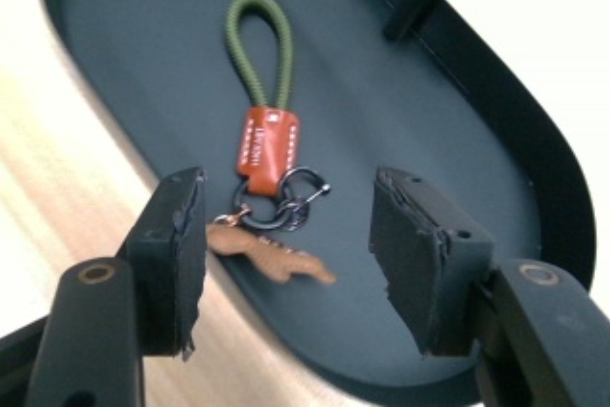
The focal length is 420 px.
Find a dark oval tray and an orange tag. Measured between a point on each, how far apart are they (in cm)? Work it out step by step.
Dark oval tray: pixel (415, 104), depth ≈ 21.1 cm
Orange tag: pixel (267, 154), depth ≈ 19.4 cm
Gap across the image ≈ 8.0 cm
Depth gap = 21.1 - 19.4 = 1.7 cm
Distance = sqrt(gap across the image^2 + depth gap^2) = sqrt(8.0^2 + 1.7^2) = 8.2 cm
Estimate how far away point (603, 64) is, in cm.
22.1
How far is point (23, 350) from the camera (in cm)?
6.3
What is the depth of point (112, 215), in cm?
19.3
